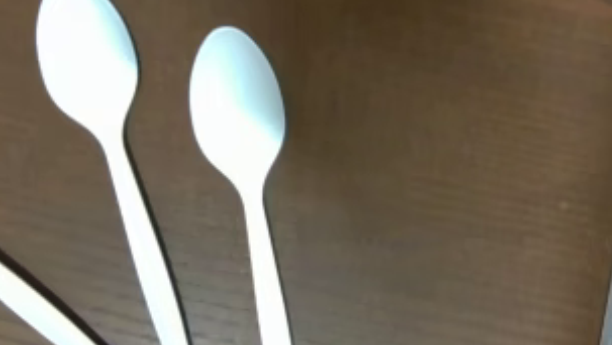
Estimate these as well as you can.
What's the camera depth reading for the spot at [570, 283]? A rough figure will do.
Around 28 cm.

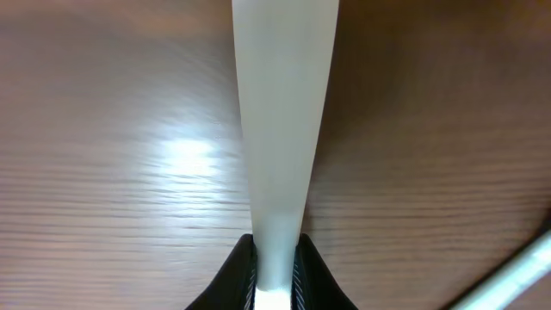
What's the camera depth reading for the spot at [460, 62]? A rough figure will do.
Around 9 cm.

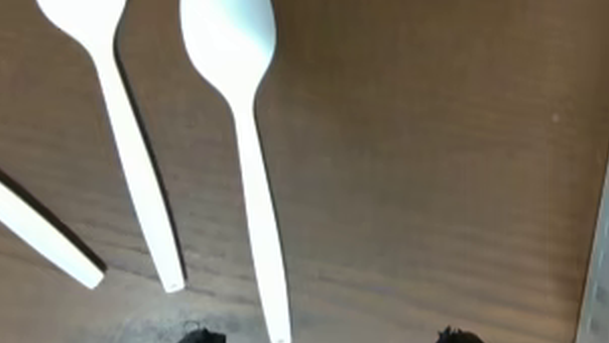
What's the camera depth reading for the spot at [45, 45]? A rough figure will do.
Around 27 cm.

